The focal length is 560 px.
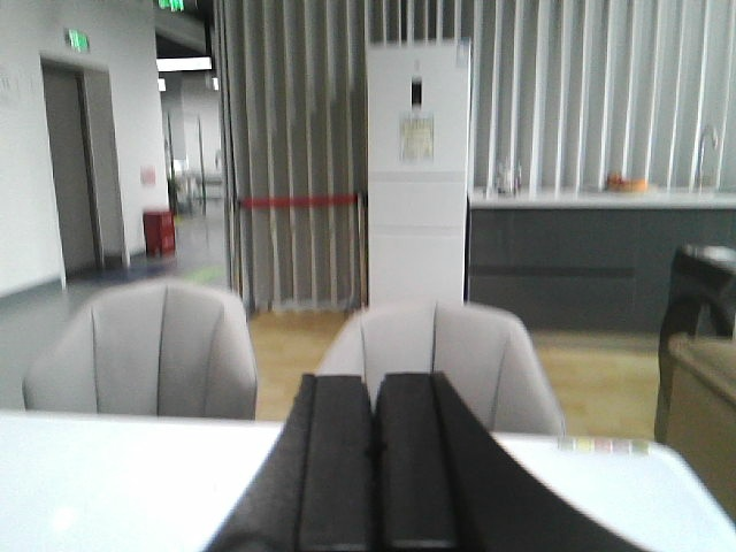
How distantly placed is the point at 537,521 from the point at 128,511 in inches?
32.16

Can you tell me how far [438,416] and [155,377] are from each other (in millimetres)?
1277

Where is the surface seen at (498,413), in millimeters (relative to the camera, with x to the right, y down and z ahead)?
(247, 277, 1044)

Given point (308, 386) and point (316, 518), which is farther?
point (308, 386)

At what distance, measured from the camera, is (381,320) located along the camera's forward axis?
1115 millimetres

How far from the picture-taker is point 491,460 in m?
0.084

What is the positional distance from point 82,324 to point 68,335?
33mm

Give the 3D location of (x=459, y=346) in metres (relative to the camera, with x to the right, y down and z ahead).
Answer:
(0.182, 0.161, 1.085)

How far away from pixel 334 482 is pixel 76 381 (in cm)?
128.5

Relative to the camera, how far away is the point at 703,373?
1505 millimetres

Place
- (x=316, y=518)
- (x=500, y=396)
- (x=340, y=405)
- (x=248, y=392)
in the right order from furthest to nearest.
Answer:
(x=248, y=392), (x=500, y=396), (x=340, y=405), (x=316, y=518)

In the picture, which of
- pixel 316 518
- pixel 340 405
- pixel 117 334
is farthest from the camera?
pixel 117 334

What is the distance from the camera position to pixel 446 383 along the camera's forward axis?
11.0 centimetres

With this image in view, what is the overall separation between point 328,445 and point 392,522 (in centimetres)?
1.8

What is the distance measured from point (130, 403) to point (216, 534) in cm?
130.1

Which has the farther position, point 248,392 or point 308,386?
point 248,392

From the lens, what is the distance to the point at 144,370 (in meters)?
1.256

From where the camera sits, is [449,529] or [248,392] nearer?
[449,529]

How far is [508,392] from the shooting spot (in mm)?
1038

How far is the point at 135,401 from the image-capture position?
124.7cm

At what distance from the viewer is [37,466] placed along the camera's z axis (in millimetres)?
861

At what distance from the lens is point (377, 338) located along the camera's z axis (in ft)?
3.613

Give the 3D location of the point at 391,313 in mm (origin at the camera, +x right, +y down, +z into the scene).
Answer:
(54, 101, 1124)
